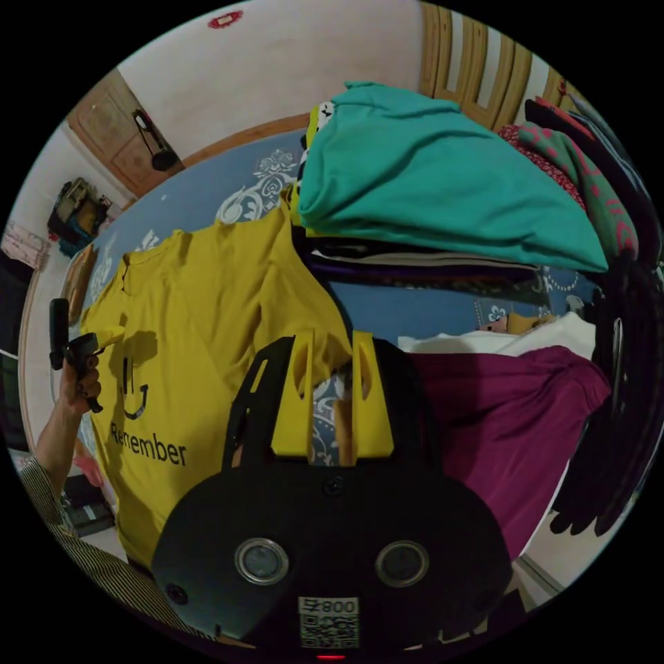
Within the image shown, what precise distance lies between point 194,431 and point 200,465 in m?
0.069

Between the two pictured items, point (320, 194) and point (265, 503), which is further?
point (320, 194)

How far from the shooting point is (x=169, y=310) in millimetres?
338

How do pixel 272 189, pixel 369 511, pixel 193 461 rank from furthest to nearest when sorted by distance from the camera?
pixel 272 189, pixel 193 461, pixel 369 511

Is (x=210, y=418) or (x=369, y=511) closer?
(x=369, y=511)

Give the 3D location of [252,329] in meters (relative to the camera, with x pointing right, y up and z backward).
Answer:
(-0.133, 0.017, -0.303)

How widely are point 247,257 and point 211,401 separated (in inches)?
10.69

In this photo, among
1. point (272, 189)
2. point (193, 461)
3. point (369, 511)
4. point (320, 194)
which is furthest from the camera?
point (272, 189)

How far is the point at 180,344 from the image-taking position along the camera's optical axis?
318 mm

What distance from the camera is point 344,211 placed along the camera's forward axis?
0.135 metres

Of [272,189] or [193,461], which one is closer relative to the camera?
[193,461]

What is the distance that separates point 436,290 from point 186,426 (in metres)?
0.523

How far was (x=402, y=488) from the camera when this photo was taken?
0.044 meters

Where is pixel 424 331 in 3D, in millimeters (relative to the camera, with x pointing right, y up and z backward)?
(144, 13, -290)

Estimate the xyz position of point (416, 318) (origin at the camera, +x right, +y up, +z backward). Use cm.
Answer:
(13.2, 3.5, -29.7)

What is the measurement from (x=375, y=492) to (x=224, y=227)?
509 mm

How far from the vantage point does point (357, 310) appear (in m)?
0.308

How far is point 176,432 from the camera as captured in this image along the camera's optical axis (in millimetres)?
288

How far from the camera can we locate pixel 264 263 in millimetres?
322

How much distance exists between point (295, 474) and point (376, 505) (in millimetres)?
24

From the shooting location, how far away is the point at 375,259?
23.6 cm

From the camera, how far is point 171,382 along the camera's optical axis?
0.305 metres
